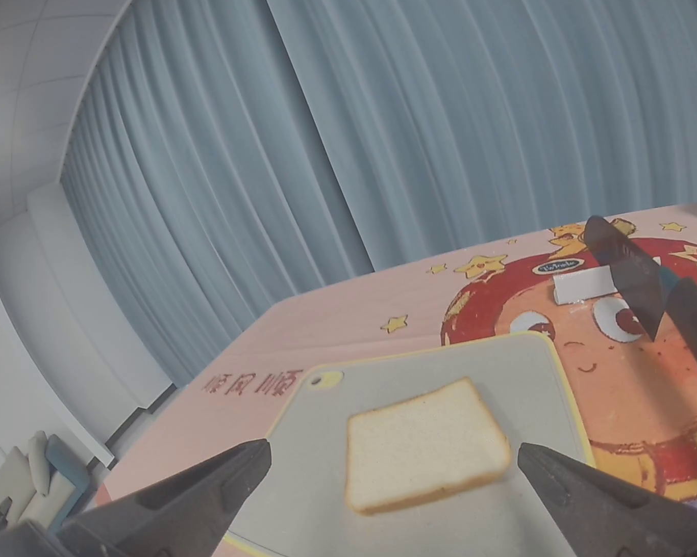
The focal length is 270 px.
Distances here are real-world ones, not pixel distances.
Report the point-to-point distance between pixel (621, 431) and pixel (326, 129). Around 106.7 cm.
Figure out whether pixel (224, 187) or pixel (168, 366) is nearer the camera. Pixel (224, 187) is closer to the camera.
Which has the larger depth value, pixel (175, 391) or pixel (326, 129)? Pixel (175, 391), it's more distant.
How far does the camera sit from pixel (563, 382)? The camera is 12.7 cm from pixel (563, 382).
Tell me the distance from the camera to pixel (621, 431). About 7.9 cm from the camera.
